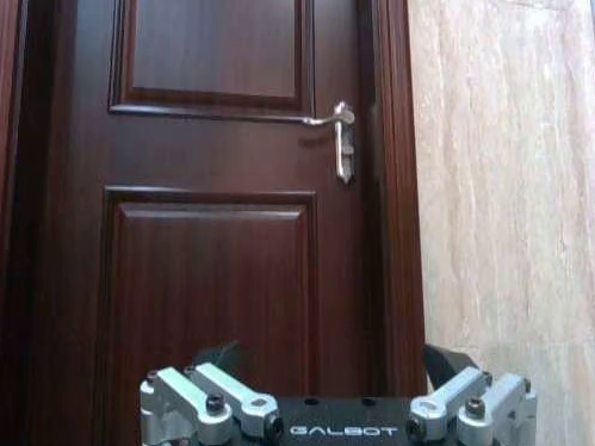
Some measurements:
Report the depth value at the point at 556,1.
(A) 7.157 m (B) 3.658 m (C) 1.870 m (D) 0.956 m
(D)
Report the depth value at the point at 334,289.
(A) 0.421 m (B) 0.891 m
(B)
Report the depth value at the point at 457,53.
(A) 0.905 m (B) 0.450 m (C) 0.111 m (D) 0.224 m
(A)
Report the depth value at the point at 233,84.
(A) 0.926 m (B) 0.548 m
(A)
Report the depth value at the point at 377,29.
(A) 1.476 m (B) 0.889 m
(B)
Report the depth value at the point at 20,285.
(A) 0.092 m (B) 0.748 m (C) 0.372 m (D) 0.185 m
(B)
